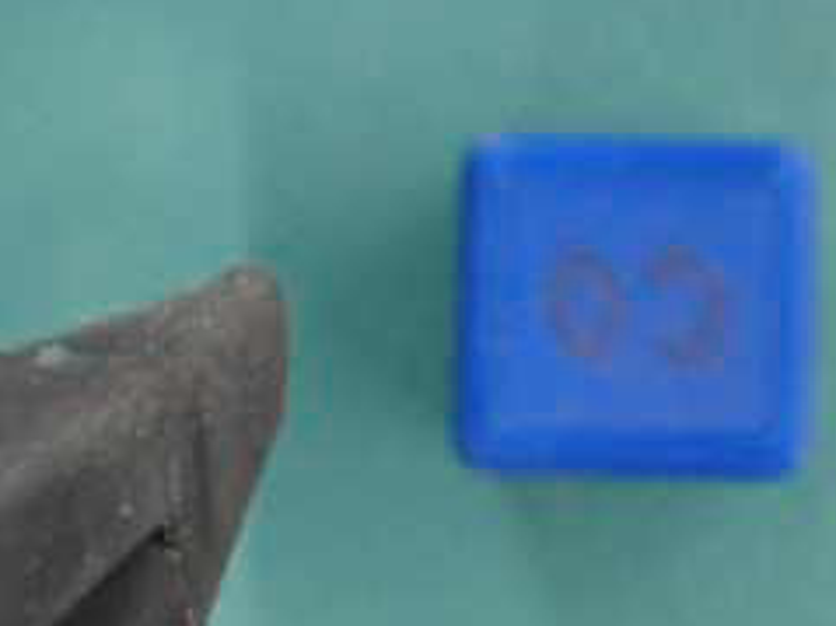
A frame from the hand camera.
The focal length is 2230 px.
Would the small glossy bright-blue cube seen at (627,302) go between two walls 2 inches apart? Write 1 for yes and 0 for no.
1
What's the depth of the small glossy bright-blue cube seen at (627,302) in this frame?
around 9.7 inches
